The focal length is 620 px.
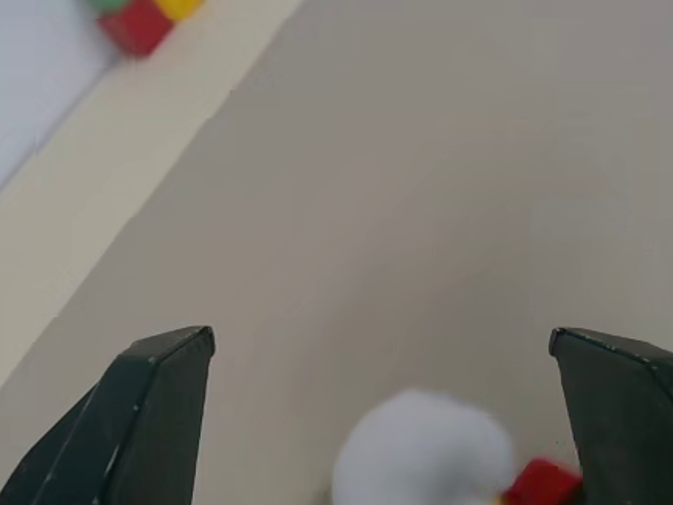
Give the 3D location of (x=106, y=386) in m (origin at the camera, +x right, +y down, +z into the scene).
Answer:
(-0.027, 0.016, 0.071)

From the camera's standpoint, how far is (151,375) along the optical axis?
2.88 inches

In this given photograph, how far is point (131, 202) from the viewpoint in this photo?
15.48 inches

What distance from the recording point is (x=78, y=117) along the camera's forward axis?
1.764 ft

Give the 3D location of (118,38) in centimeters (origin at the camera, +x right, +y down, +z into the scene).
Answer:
(-18.8, -18.5, 53.8)

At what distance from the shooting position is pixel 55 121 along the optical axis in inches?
21.44

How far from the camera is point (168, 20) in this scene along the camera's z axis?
53.8 cm

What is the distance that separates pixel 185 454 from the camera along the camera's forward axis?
8.1 cm

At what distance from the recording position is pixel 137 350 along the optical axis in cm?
8.2

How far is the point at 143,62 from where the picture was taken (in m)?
0.538

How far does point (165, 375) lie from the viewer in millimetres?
76
